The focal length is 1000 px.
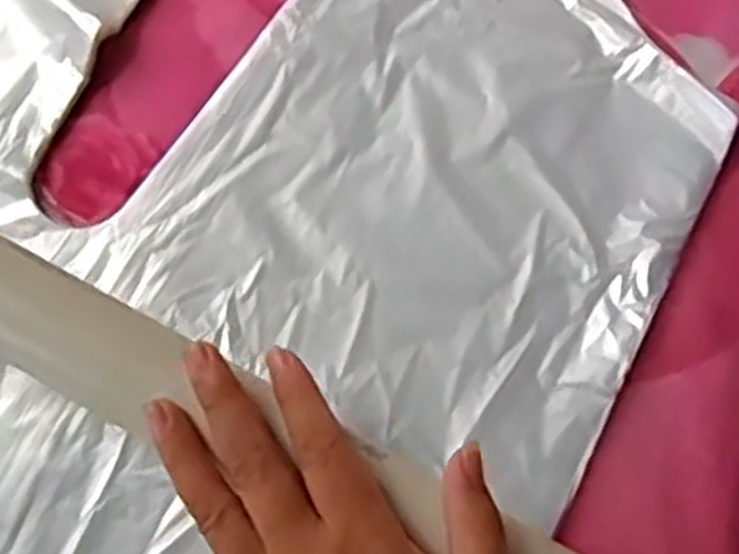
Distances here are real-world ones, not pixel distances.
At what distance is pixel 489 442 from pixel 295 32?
183mm

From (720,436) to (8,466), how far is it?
0.268m

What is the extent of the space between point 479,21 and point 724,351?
166mm

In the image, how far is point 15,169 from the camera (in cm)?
40.1

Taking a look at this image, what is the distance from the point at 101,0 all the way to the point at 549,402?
0.245 metres

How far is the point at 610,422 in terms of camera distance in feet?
1.221

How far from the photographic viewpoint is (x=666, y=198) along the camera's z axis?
0.391 meters

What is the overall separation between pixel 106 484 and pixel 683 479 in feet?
0.707

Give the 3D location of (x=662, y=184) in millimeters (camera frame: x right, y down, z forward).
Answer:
(115, -36, 392)

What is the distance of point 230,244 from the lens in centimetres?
39.6

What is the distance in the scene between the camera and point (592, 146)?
0.399 metres

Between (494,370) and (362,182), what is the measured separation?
92mm

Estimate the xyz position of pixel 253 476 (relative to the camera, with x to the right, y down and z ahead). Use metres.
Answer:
(-0.037, 0.064, 0.319)

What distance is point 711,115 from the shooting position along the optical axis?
0.388m

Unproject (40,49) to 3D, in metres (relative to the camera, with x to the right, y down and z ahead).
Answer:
(-0.134, -0.092, 0.408)

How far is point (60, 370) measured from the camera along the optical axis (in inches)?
14.00

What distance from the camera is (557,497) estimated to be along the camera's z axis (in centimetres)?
36.5

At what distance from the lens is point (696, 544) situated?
0.362 meters
